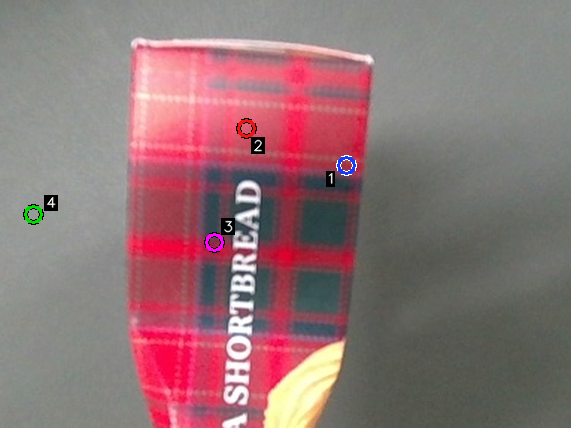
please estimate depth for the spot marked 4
In this image, the depth of the spot marked 4 is roughly 334 millimeters.
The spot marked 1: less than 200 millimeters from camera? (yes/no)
Yes.
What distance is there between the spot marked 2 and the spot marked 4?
distance from the spot marked 2 to the spot marked 4 is roughly 273 millimeters
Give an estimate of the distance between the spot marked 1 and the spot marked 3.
Straight-line distance, the spot marked 1 to the spot marked 3: 26 millimeters.
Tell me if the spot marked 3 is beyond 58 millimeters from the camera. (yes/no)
Yes.
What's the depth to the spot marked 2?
The camera is separated from the spot marked 2 by 99 millimeters.
